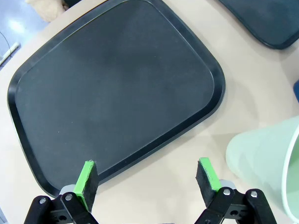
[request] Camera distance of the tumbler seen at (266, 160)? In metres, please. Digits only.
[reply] 0.112
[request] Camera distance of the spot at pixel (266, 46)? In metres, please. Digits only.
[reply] 0.254
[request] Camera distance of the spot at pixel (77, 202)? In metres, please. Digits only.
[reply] 0.083
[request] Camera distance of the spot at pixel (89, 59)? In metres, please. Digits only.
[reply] 0.274
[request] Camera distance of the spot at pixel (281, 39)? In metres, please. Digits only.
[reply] 0.248
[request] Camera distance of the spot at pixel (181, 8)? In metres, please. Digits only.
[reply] 0.276
